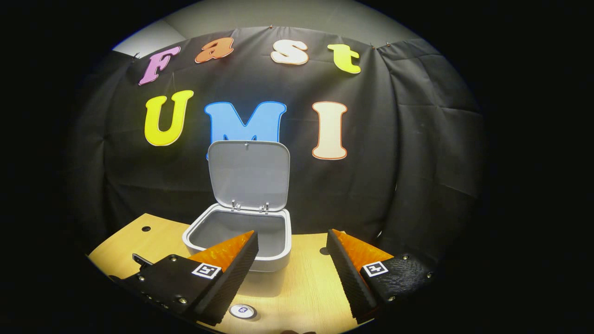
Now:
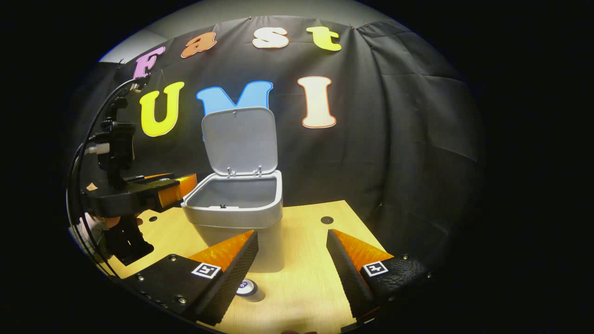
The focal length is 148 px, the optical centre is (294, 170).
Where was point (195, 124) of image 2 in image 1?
[200, 140]
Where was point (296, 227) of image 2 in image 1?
[295, 256]
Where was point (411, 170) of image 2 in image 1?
[414, 206]
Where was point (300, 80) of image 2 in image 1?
[314, 105]
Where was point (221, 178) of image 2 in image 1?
[225, 210]
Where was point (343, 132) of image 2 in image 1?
[352, 164]
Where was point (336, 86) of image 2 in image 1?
[351, 115]
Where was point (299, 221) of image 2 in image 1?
[298, 250]
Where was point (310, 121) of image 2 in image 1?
[320, 152]
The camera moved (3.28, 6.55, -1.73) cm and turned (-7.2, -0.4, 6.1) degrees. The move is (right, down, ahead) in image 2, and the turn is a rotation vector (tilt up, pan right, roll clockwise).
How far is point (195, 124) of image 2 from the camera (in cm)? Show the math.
In image 1: (200, 140)
Lens distortion: too large to triangulate
Estimated depth ~ 53.4 cm
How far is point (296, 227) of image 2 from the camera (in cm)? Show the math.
In image 1: (295, 256)
Lens distortion: too large to triangulate
Estimated depth ~ 54.8 cm
